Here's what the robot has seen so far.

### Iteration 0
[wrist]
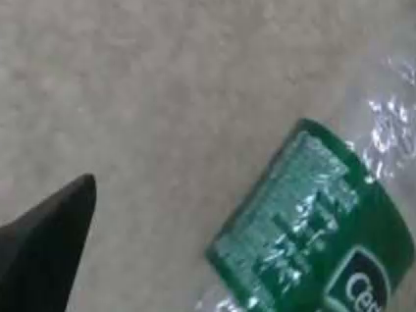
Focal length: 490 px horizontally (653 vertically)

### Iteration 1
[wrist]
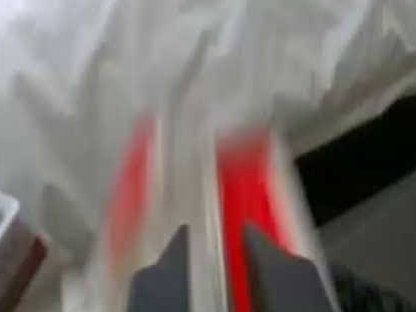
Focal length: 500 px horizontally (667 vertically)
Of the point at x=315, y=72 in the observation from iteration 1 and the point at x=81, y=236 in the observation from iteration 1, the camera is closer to the point at x=81, y=236 in the observation from iteration 1.
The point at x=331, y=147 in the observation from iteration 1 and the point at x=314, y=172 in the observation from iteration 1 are 3.4 centimetres apart.
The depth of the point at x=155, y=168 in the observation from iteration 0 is 22.6 centimetres.
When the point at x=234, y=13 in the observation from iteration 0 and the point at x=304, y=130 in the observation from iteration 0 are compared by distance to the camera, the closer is the point at x=304, y=130 in the observation from iteration 0.
